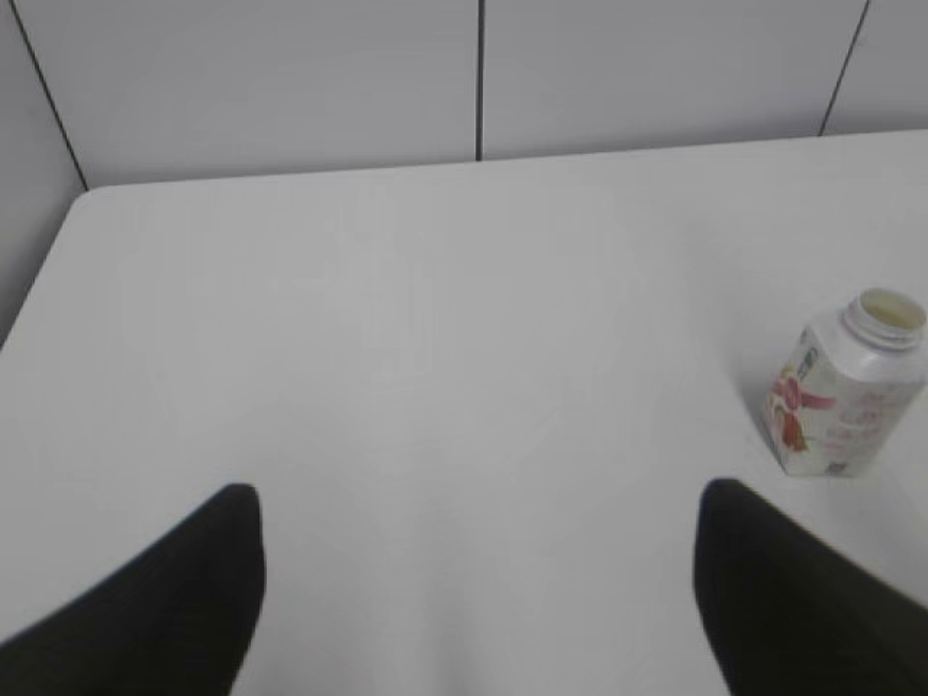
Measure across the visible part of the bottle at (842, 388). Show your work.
Actual size ≈ 12.8 cm
Edge pixels: (786, 470), (906, 295)
Apparent size = √((906 - 786)² + (470 - 295)²) = 212 px
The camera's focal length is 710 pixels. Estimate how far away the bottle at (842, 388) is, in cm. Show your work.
Depth = focal length × actual size / apparent size = 710 × 12.8 / 212 = 42.9 cm
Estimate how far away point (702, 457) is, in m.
0.466
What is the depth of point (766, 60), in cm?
71.8
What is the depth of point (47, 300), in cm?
60.1
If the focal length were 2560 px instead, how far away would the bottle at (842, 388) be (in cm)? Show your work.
Depth = focal length × actual size / apparent size = 2560 × 12.8 / 212 = 154.6 cm
